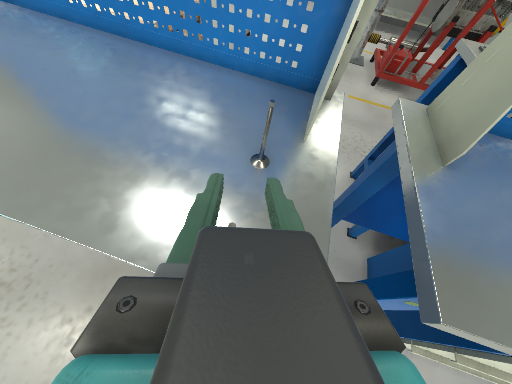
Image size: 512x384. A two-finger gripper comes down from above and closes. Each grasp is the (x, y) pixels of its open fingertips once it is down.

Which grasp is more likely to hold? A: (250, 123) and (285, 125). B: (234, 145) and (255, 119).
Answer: A

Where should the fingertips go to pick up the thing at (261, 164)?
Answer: [[257, 121], [278, 126]]

